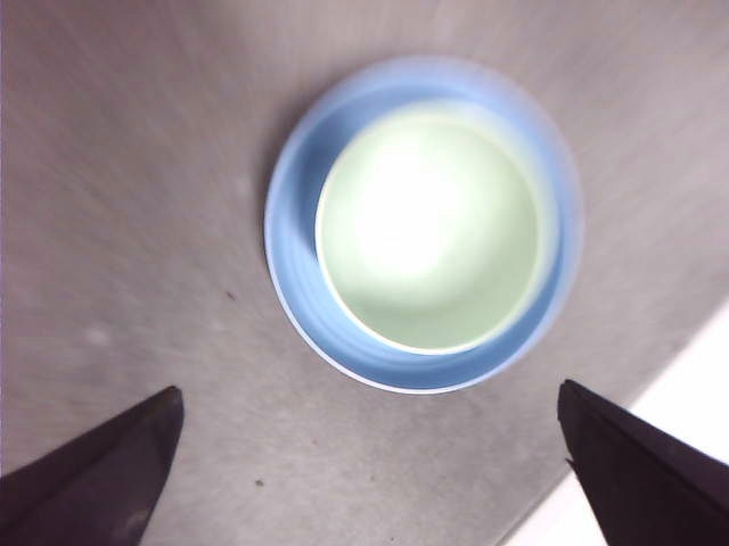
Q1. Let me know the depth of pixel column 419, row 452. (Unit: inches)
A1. Somewhere near 14.1 in.

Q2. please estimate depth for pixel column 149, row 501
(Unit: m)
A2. Close to 0.108 m.

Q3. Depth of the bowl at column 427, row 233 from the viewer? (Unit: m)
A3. Roughly 0.344 m from the viewpoint.

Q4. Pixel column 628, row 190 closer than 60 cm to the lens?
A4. yep

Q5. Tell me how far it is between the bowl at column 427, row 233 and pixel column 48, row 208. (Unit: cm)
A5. It's about 23.2 cm.

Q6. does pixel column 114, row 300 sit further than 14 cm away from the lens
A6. yep

